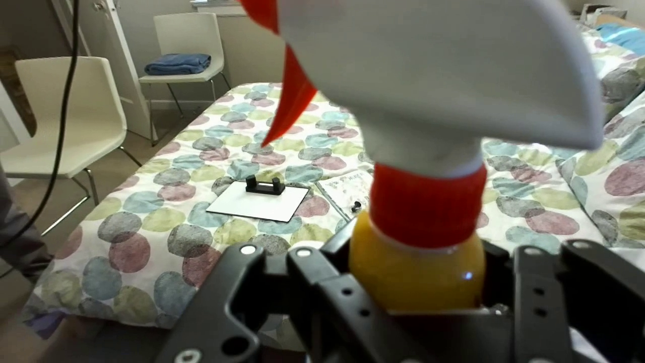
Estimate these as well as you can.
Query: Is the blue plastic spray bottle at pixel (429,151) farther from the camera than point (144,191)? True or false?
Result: false
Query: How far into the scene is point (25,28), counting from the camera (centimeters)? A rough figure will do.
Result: Somewhere near 284 centimeters.
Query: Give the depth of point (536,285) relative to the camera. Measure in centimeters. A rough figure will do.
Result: Close to 10 centimeters.
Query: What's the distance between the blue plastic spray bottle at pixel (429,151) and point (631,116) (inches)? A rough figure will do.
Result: 56 inches or so.
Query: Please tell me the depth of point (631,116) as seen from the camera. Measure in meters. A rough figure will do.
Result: Roughly 1.15 meters from the viewpoint.
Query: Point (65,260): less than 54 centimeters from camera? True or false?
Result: false
